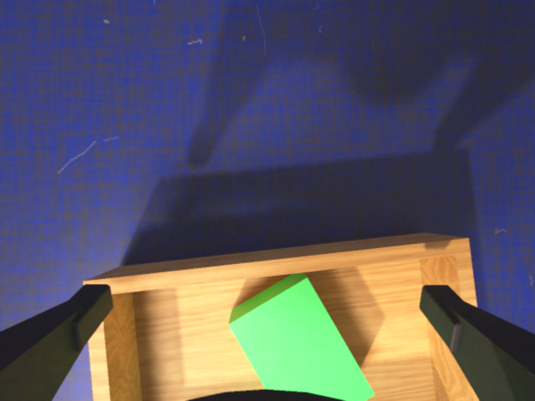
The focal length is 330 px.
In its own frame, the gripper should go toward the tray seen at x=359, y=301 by 4.7 cm right and 2.9 cm down.
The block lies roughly 3.8 cm from the fingertips.
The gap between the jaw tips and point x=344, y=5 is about 15.2 cm.
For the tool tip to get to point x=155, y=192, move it 5.6 cm left, 2.3 cm up and 5.7 cm forward.
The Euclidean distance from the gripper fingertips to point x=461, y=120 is 13.9 cm.
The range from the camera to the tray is 16.3 cm.
